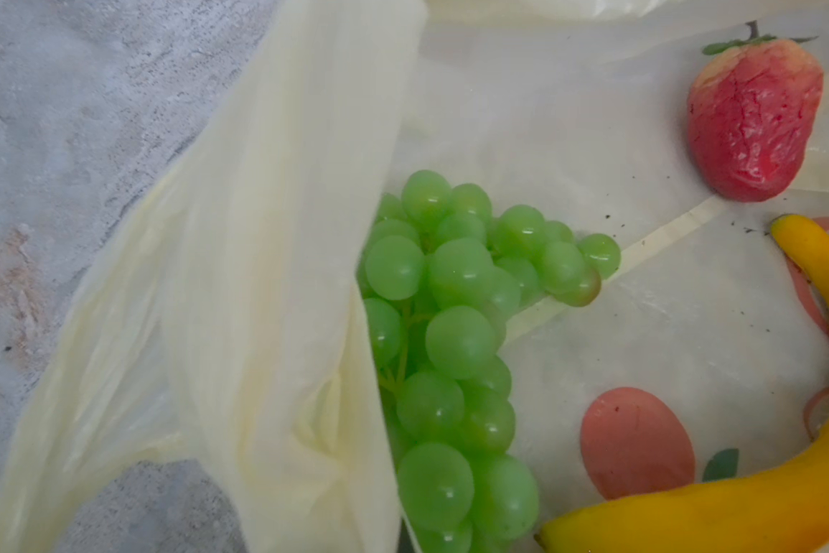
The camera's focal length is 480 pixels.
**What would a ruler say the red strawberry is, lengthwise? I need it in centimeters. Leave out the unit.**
7.2

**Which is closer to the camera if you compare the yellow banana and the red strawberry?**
yellow banana

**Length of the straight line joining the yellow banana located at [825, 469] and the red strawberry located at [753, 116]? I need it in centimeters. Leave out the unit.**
13.8

